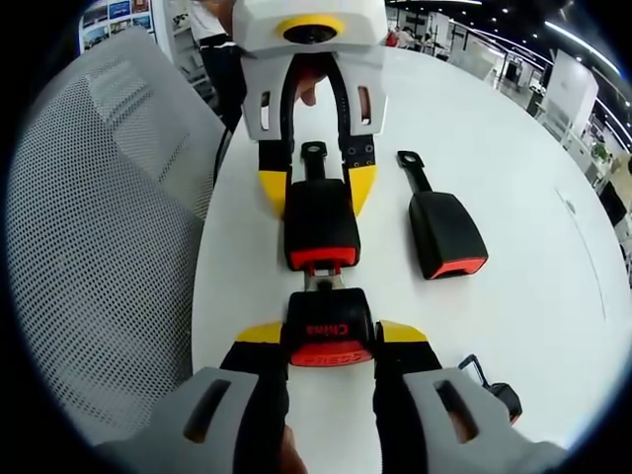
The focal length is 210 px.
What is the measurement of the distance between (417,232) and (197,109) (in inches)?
11.77

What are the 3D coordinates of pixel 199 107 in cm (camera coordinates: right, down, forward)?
(-16.7, -17.7, 20.7)

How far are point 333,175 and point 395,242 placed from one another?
93mm

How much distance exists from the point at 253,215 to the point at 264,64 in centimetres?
12.9

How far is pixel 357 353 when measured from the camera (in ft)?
0.348

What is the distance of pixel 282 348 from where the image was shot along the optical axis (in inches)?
3.39

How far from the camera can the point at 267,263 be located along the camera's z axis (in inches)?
6.26

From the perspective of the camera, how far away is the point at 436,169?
0.217 m

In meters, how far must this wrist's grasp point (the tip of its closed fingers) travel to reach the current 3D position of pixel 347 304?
0.024

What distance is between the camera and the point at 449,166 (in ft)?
0.728

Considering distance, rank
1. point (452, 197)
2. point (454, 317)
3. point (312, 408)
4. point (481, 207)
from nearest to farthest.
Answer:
1. point (312, 408)
2. point (454, 317)
3. point (452, 197)
4. point (481, 207)

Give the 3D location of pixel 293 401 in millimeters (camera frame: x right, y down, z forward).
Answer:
(-19, 106, 104)

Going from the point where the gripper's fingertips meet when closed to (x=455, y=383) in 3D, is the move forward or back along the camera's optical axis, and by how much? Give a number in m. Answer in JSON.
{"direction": "back", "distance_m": 0.078}

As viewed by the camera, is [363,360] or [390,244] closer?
[363,360]

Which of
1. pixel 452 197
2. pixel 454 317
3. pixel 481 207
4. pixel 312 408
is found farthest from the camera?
pixel 481 207

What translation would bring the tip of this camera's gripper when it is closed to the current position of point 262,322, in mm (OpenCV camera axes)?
(-47, -2, 8)

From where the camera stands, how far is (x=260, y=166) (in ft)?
0.456

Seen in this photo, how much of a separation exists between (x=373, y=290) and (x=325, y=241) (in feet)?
0.170

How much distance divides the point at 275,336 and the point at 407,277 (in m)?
0.108

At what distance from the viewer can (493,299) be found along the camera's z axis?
0.136 m

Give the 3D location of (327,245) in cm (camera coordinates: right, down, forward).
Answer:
(0.3, 0.5, 13.5)

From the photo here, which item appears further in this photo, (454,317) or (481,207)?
(481,207)

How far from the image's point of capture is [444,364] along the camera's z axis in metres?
0.112

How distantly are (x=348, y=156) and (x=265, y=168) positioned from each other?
0.060 metres

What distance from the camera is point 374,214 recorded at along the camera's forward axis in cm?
18.4

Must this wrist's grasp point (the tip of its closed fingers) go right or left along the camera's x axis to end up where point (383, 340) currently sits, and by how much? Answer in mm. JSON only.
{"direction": "right", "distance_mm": 25}

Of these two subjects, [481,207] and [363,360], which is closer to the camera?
[363,360]
